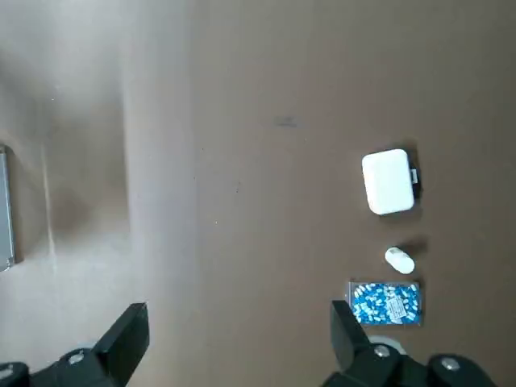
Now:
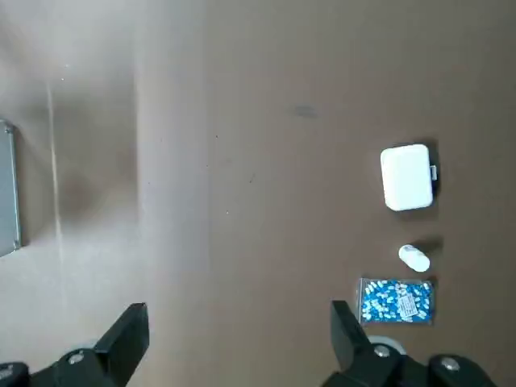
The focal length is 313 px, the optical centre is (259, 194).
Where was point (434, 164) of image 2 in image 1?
[415, 167]
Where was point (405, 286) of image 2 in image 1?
[393, 288]
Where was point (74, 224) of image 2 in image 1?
[67, 239]
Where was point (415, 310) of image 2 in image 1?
[404, 311]
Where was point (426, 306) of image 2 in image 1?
[415, 308]
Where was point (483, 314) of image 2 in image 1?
[471, 313]
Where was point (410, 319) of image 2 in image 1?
[400, 321]
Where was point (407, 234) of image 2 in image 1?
[392, 237]
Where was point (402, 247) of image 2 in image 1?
[388, 250]
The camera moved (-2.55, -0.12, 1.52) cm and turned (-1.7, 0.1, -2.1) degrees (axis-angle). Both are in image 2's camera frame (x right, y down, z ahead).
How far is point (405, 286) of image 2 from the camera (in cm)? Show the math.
Match in image 1: (393, 288)
Lens distortion: small
Without the rotation = (393, 288) rotated by (1.7, -0.1, 2.1) degrees = (388, 283)
Disparity in x = 388 - 405 = -17 px
Pixels from centre = 388 - 259 = 129 px
Depth = (focal length * move right - pixels from centre * move ahead) / disparity = (313 * (-2.55) - 129 * 1.52) / (-17) = (-798.15 - 196.08) / (-17) = -994.23 / (-17) = 58.5 cm
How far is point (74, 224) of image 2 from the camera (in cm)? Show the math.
Match in image 1: (67, 239)
Lens distortion: small
Without the rotation = (67, 239) rotated by (1.7, -0.1, 2.1) degrees = (66, 223)
Disparity in x = 66 - 74 = -8 px, too small to triangulate
Depth ≈ 59.8 cm
